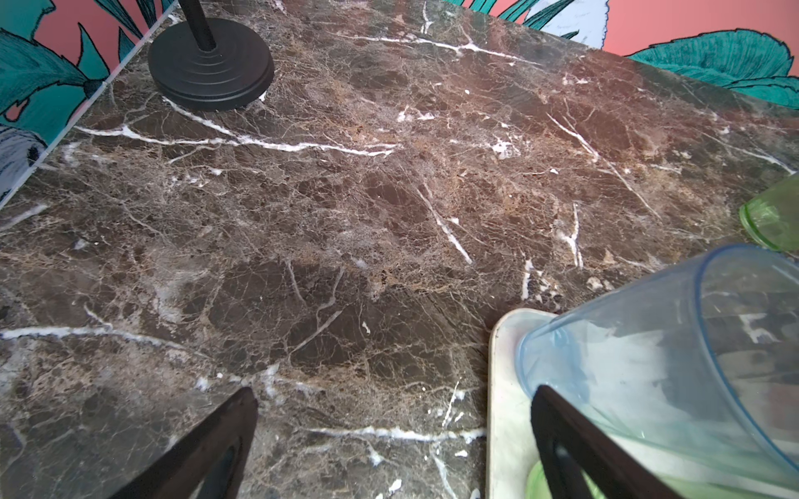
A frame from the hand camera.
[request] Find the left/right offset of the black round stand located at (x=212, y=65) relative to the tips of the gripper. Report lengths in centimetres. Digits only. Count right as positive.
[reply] -17.0
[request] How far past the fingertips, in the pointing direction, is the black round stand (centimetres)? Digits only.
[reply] 25.8
